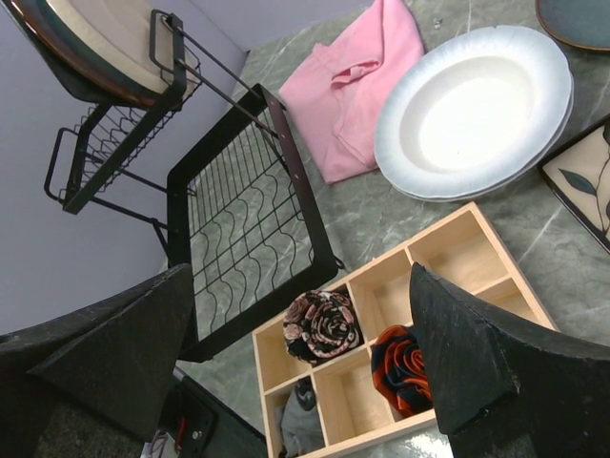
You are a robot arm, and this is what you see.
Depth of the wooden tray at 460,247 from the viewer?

40 centimeters

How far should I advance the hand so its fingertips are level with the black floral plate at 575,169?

18 centimeters

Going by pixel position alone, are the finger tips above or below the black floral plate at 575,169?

below

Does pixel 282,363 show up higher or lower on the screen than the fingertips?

lower

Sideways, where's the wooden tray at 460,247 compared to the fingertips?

16 centimeters right

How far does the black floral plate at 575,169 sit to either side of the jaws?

25 centimeters right

